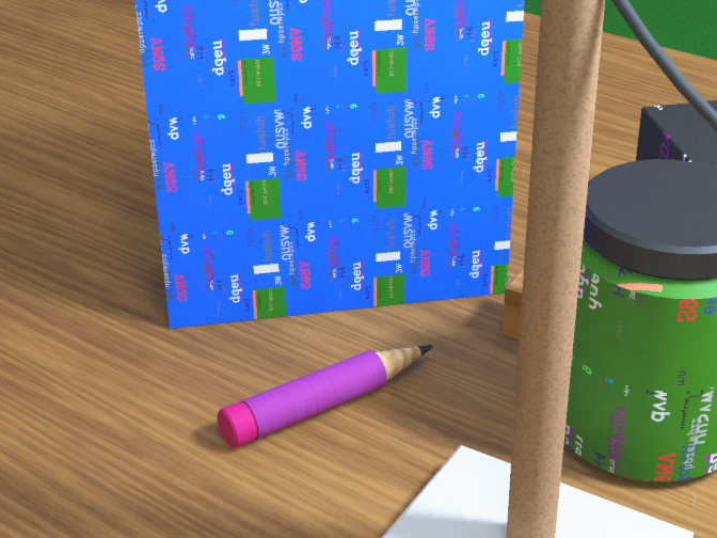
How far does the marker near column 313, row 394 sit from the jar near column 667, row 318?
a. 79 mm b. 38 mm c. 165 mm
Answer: c. 165 mm
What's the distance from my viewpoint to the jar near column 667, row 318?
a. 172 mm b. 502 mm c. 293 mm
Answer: b. 502 mm
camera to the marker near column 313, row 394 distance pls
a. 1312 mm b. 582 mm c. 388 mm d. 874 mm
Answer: b. 582 mm
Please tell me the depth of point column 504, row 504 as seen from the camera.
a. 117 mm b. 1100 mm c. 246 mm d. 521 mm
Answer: d. 521 mm
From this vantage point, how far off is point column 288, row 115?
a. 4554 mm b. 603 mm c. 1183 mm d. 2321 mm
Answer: b. 603 mm
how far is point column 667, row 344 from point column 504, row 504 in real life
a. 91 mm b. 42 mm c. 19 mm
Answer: a. 91 mm
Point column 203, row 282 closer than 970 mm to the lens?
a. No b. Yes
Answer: b. Yes
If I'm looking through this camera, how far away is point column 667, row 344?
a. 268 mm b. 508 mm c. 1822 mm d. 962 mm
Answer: b. 508 mm
